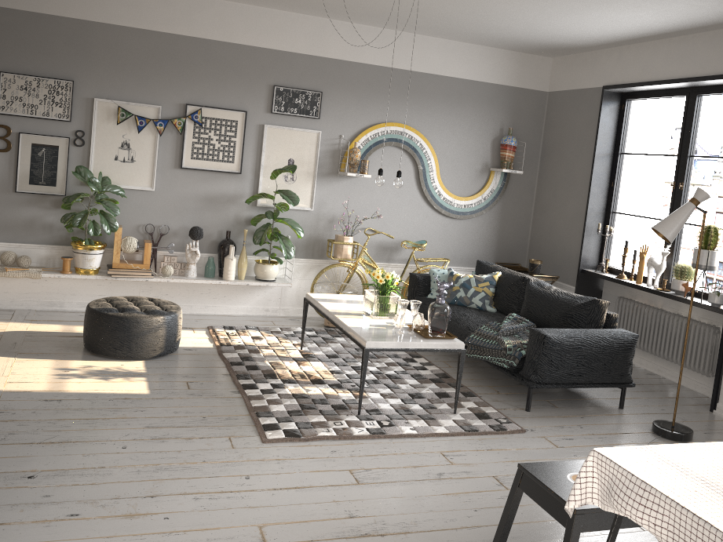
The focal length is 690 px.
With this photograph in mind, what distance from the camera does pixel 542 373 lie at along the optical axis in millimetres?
4985

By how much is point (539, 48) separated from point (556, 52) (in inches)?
9.5

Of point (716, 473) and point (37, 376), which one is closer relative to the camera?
point (716, 473)

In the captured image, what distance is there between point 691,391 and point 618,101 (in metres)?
2.83

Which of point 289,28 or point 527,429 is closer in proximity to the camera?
point 527,429

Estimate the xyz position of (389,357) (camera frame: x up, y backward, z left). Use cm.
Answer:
(-72, -594, -24)

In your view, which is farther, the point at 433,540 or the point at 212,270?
the point at 212,270

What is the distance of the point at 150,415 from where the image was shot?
4.21 metres

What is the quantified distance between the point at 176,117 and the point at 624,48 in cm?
431

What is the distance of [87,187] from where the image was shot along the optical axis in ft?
20.4

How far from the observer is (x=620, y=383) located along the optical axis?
5.37m

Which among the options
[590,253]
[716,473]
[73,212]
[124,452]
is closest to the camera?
[716,473]

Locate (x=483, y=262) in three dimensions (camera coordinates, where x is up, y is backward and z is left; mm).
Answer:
(88, -6848, -1199)

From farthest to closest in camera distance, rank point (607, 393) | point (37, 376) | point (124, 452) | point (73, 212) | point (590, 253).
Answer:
point (590, 253), point (73, 212), point (607, 393), point (37, 376), point (124, 452)

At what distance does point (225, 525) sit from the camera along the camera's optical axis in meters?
3.12

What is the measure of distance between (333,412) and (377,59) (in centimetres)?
389

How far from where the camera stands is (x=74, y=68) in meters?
5.99

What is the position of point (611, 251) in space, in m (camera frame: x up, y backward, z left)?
(0.20, -7.17, -2.56)

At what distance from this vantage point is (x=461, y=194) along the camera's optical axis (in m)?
7.54

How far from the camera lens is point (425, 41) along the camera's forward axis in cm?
706

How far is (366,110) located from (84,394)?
397cm

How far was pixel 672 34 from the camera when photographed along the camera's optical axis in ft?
19.4

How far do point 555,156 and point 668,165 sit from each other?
1720 inches
